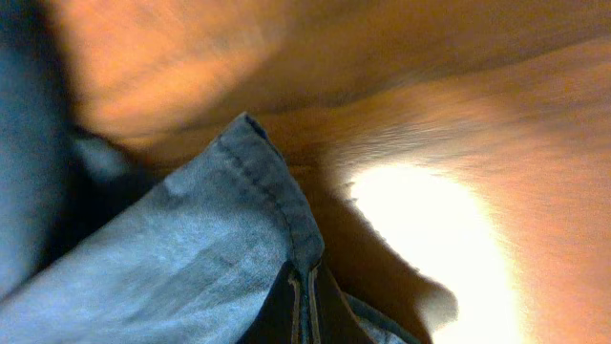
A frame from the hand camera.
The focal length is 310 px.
point [534, 250] distance from lens: 109 mm
point [429, 23] depth value: 90 mm
nearest pick (point [107, 199], point [579, 253]): Point [579, 253]
point [216, 164] or point [94, 216] farther away: Point [94, 216]
